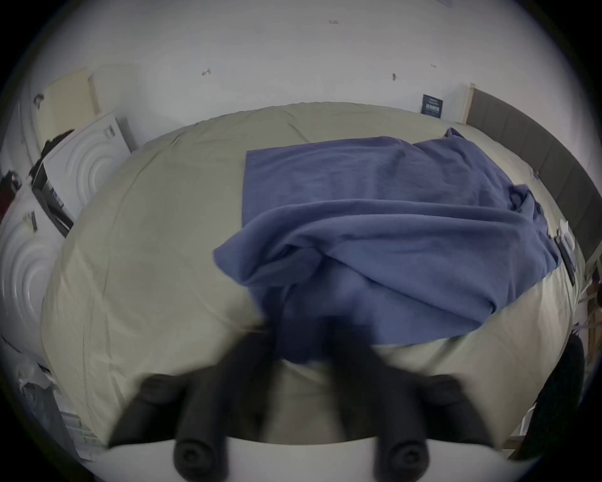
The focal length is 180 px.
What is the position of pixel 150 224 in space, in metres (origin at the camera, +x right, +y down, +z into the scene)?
(-0.225, -0.026, 0.205)

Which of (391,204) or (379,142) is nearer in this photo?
(391,204)

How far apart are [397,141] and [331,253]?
0.914 ft

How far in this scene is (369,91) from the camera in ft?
2.247

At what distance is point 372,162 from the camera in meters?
0.228

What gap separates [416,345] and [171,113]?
4.247ft

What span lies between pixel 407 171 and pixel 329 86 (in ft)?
2.678

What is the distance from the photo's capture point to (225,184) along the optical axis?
0.786 ft

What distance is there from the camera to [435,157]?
26.1cm

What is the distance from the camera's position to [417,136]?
1.171ft

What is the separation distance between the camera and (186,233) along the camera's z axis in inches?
7.34

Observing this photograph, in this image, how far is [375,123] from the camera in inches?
16.00

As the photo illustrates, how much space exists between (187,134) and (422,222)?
763mm

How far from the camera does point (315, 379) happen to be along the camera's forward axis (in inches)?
3.75

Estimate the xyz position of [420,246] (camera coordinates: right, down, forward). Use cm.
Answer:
(10.9, 0.4, 13.9)

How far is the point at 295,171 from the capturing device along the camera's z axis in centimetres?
23.8

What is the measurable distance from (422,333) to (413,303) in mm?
26

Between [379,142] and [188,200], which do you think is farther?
[379,142]

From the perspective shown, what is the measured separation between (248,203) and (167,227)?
0.120m

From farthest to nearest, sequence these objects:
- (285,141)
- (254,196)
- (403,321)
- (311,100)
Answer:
(311,100)
(285,141)
(254,196)
(403,321)

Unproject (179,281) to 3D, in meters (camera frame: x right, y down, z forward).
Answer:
(-0.122, 0.040, 0.149)

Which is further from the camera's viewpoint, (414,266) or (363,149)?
(363,149)

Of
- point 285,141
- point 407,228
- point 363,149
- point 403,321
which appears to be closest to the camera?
point 403,321
